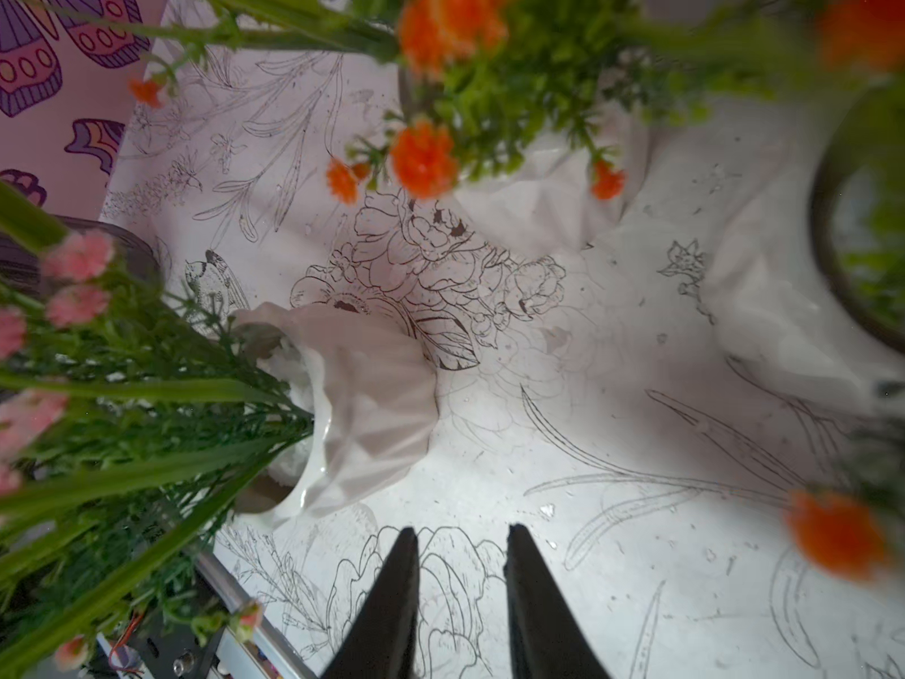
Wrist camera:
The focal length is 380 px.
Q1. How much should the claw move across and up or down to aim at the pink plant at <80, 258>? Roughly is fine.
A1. left 8 cm, up 7 cm

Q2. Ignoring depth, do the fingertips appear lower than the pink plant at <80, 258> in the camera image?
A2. yes

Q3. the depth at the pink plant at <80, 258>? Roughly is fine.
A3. 8 cm

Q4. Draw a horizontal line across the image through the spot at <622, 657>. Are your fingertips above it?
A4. yes

